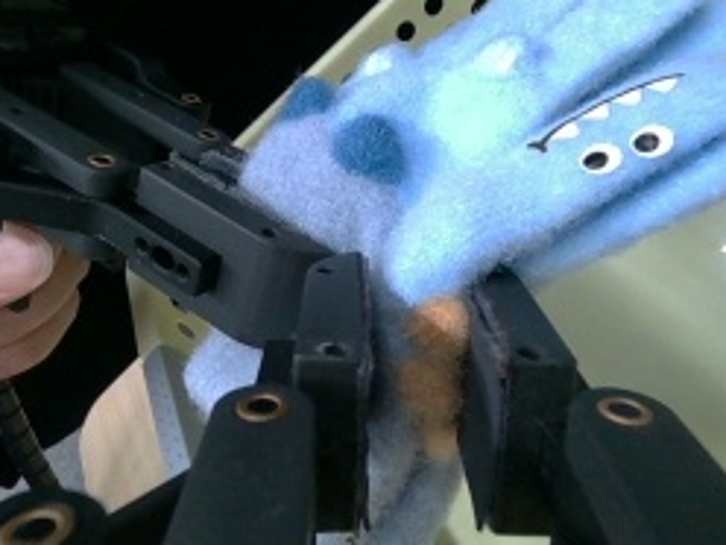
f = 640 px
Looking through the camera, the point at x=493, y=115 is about 12 centimeters away.
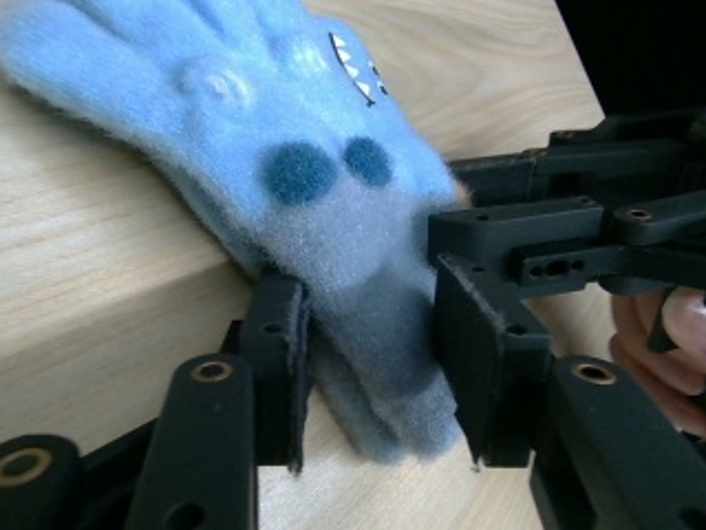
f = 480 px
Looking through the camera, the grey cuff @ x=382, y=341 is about 11 centimeters away.
